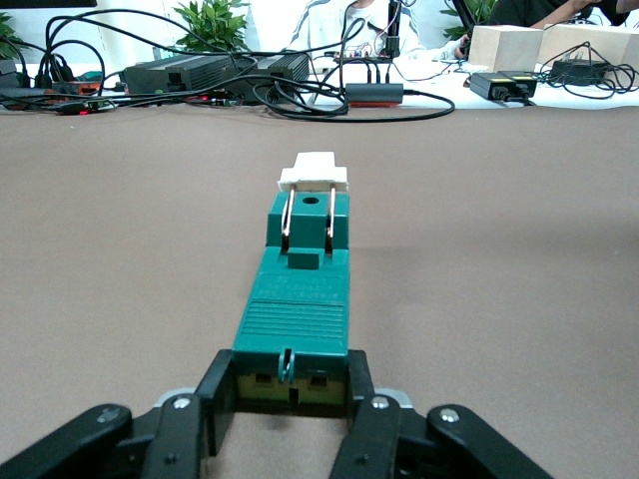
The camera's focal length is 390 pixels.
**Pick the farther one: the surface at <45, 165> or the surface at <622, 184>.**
the surface at <45, 165>

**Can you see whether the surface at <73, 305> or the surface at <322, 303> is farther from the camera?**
the surface at <73, 305>

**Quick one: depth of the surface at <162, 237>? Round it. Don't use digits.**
twenty-seven centimetres

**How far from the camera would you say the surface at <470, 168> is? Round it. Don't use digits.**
thirty-eight centimetres

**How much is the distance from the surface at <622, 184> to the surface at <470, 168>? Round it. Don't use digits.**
thirteen centimetres

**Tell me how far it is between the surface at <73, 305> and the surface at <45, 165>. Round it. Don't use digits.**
twenty-eight centimetres

